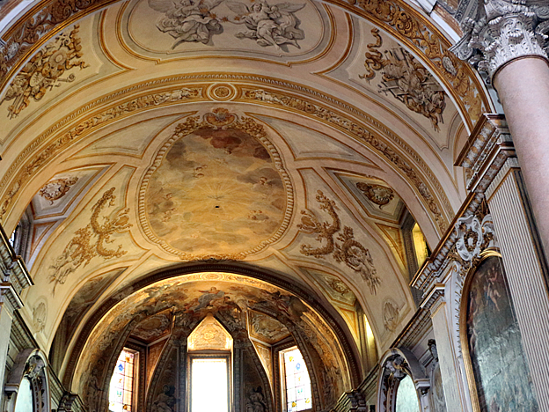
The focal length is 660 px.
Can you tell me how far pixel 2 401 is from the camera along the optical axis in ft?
41.3

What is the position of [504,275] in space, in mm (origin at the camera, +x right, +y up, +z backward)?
(3460, -1043, -9991)

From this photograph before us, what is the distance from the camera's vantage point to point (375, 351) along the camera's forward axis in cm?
1893

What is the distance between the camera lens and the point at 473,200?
10367 millimetres

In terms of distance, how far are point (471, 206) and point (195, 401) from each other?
15.7 meters

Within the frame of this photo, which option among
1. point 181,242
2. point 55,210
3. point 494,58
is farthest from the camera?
point 181,242

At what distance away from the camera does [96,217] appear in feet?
53.3

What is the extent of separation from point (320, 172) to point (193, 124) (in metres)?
3.19

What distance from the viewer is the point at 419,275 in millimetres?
13056

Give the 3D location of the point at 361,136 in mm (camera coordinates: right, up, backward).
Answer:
(1774, 1414, -13582)

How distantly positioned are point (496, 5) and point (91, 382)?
1711cm

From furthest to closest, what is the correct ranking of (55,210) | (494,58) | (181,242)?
1. (181,242)
2. (55,210)
3. (494,58)

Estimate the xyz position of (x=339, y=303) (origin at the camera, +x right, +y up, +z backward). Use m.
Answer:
(2.00, -3.02, -20.36)

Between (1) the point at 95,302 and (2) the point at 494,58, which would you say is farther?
(1) the point at 95,302

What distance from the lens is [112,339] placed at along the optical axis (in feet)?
70.8

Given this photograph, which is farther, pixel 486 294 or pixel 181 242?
pixel 181 242

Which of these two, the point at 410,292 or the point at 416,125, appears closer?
the point at 416,125

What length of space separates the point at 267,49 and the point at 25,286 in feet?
23.2

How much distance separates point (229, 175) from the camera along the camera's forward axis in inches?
660

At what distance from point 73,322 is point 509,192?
1471 cm

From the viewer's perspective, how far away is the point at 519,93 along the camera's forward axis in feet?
25.8

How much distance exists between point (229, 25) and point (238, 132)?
3422mm

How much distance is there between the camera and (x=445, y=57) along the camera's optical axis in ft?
32.8
